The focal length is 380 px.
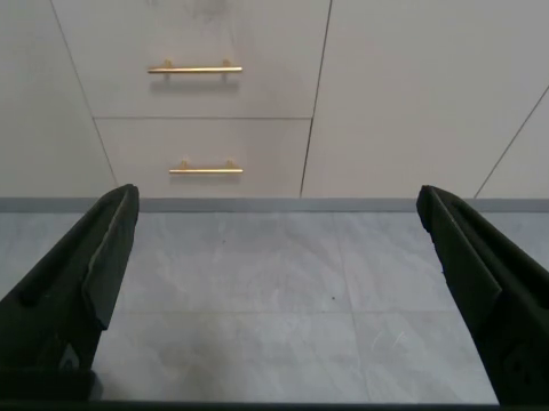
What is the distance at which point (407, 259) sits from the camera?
92.1 centimetres

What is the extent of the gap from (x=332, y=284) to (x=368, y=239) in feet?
0.552

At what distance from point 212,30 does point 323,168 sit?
0.409 meters

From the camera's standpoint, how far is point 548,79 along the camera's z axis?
74.0 centimetres

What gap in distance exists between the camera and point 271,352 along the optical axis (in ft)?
2.503

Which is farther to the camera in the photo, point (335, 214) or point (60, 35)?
point (335, 214)

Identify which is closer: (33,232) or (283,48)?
(283,48)

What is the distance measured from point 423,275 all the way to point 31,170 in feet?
3.130

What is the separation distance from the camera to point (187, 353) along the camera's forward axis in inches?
29.62

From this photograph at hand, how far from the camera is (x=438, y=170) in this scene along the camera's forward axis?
92.5 cm

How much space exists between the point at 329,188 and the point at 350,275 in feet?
0.712

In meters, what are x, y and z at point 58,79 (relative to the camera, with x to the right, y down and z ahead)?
(-0.396, -0.232, 0.658)

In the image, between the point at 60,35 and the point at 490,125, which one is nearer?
the point at 60,35

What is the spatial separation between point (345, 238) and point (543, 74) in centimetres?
51.9

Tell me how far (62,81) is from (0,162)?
0.309 metres

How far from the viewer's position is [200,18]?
1.969 ft

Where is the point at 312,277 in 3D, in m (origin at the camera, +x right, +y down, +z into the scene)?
(0.087, 0.169, 0.876)

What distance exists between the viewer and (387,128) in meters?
0.816

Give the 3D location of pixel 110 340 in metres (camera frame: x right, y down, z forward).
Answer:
(-0.344, 0.284, 0.759)

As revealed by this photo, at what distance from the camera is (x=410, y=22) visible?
64.1 cm

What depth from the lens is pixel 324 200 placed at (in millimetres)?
1007
